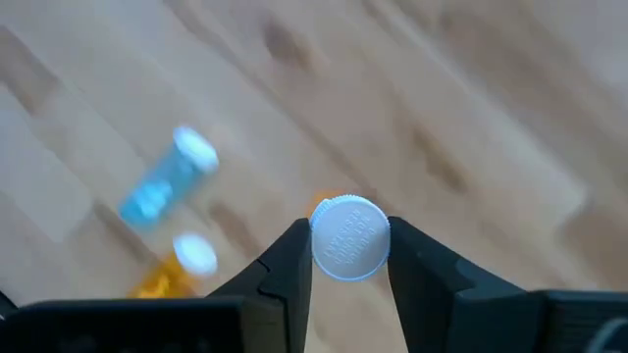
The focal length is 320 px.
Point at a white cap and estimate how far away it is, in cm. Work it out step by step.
Pixel: (349, 226)
Opposite edges: (347, 195), (354, 281)
Span in pixels = sqrt((354 - 347)^2 + (281 - 195)^2) = 86 px
Physical span: about 2.7 cm
Depth = focal length * physical span / span in pixels = 320 * 2.7 / 86 = 10.0 cm
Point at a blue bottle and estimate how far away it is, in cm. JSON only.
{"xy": [188, 162], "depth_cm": 18.9}
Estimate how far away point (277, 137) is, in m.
0.201
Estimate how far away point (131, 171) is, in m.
0.206
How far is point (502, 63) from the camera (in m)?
0.194
